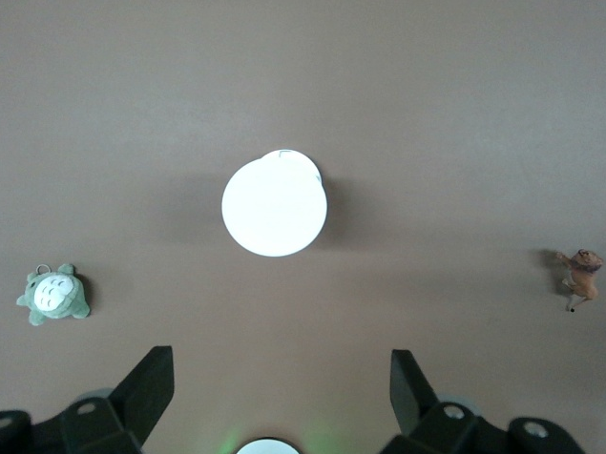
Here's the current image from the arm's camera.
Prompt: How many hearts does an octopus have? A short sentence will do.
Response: An octopus has three hearts.

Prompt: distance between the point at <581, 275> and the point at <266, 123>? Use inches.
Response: 22.4

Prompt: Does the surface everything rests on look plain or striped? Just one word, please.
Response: Plain

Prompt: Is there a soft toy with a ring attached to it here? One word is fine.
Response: Yes

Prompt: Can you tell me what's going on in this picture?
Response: A robot gripper's dark fingers reach over a plain greyish-tan surface holding a bright white rounded object, a green plush keychain and a small brown animal figurine.

